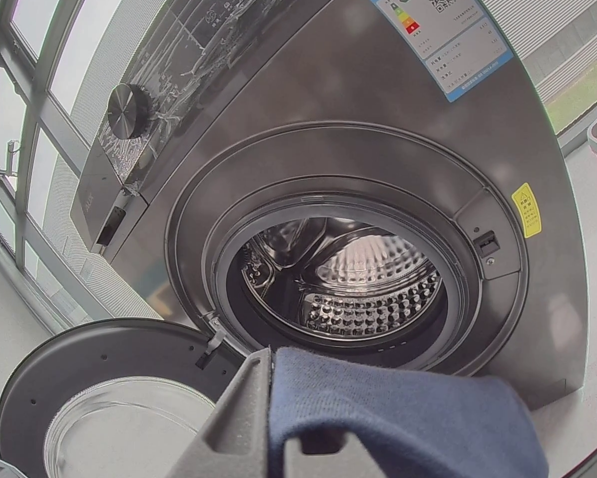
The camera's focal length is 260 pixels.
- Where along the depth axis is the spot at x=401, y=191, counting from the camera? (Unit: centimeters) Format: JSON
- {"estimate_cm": 22.6}
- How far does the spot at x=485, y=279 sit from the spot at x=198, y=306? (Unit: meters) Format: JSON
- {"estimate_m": 0.393}
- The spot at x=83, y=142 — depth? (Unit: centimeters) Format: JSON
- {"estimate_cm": 115.9}
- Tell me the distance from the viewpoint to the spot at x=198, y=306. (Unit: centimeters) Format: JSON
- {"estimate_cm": 39.6}
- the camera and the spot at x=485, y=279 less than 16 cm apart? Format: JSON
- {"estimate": false}
